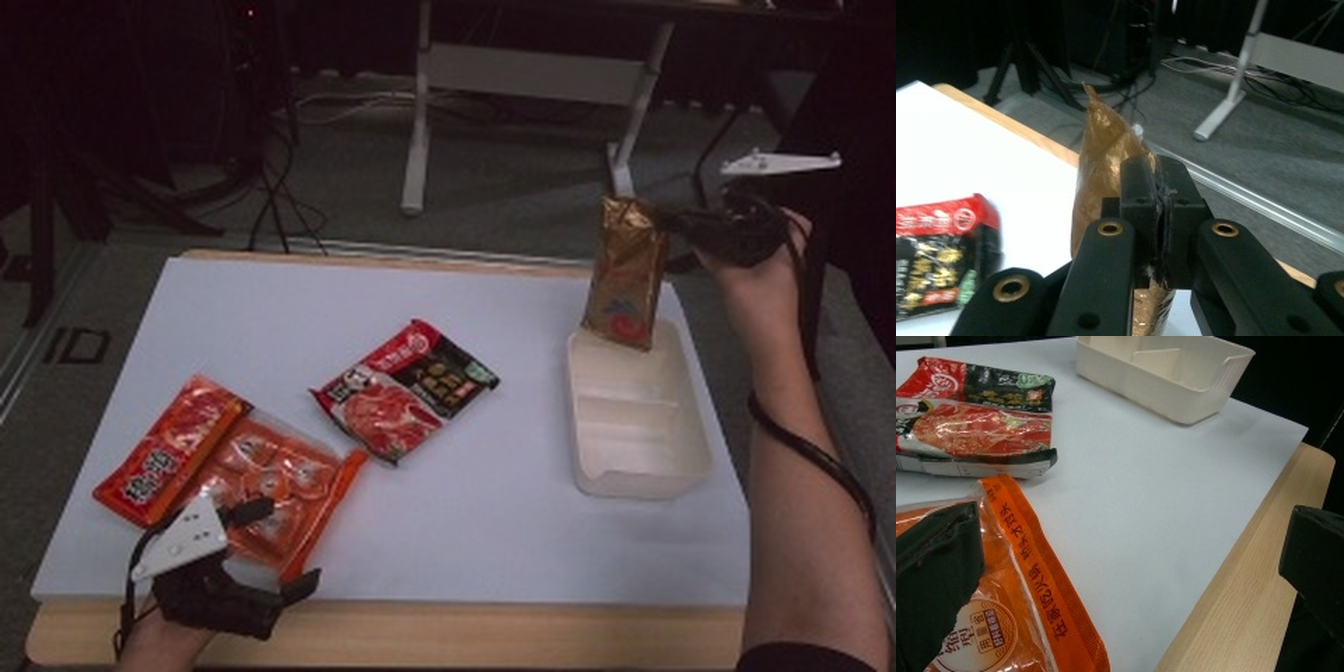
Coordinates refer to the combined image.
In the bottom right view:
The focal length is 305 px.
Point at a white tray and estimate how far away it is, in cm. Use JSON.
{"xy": [1171, 402], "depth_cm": 39.2}
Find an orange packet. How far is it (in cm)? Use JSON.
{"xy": [1032, 567], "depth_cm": 17.0}
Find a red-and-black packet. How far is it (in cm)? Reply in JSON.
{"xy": [961, 415], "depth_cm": 25.2}
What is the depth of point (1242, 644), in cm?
20.1
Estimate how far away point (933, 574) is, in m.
0.065
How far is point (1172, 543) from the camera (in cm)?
23.3
